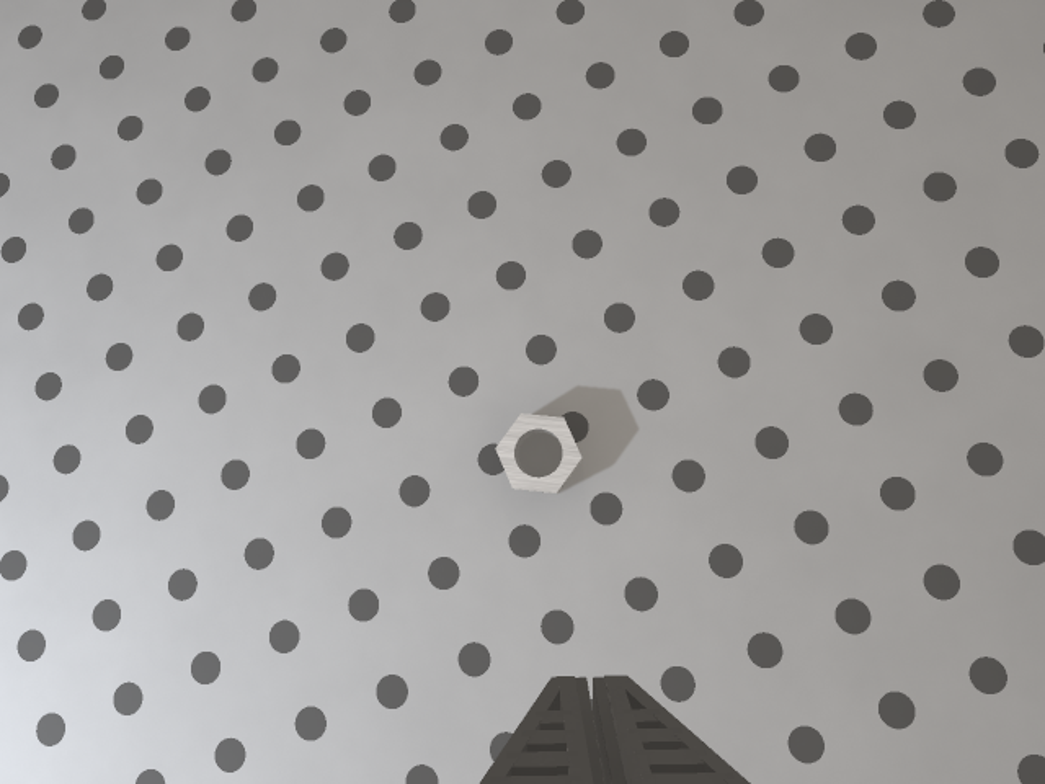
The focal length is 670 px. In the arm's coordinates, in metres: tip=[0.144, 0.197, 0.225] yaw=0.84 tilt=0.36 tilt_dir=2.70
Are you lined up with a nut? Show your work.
Nut: at (516, 441)
Where the gripper would land: (591, 571)
Offset right in the image ≈ -0.035 m
Offset up in the image ≈ 0.066 m
Image right, in the arm's axes = (cos(yaw), sin(yaw)) = (cos(0.84), sin(0.84)) = (0.667, 0.745)
Image up, in the arm's axes = (-sin(yaw), cos(yaw)) = (-0.745, 0.667)
Move = offset right · image right + offset up · image up = -0.035 · (0.667, 0.745) + 0.066 · (-0.745, 0.667) = (-0.073, 0.018) m
New position = tip + move = (0.144, 0.197) + (-0.073, 0.018) = (0.071, 0.215) m
Distance to move = √((-0.073)² + 0.018²) = 0.075 m
Lined up (within 0.02 m)? 0.075 ≥ 0.02, so no
